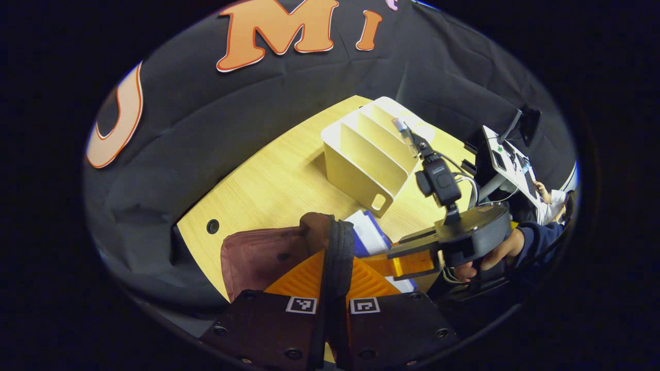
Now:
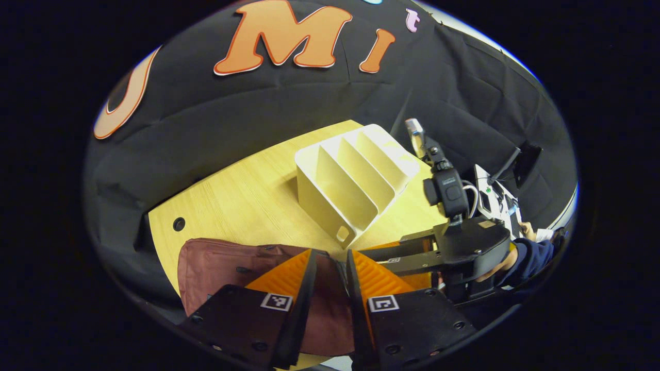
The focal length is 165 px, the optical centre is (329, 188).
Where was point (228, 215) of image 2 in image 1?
[261, 204]
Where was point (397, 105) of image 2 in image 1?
[397, 76]
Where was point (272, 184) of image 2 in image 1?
[297, 167]
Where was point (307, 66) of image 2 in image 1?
[308, 51]
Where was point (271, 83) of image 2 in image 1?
[278, 72]
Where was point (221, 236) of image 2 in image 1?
[260, 226]
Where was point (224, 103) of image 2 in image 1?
[234, 97]
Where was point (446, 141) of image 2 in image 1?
[452, 105]
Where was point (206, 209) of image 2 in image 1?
[237, 205]
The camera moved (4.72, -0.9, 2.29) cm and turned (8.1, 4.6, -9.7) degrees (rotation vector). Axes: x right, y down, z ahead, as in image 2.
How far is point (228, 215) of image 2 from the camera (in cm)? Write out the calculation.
Same point in image 1: (261, 204)
Lens distortion: too large to triangulate
Depth by eye ≈ 42.5 cm
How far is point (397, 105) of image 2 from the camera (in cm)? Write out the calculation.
Same point in image 1: (397, 76)
Lens distortion: too large to triangulate
Depth by eye ≈ 82.9 cm
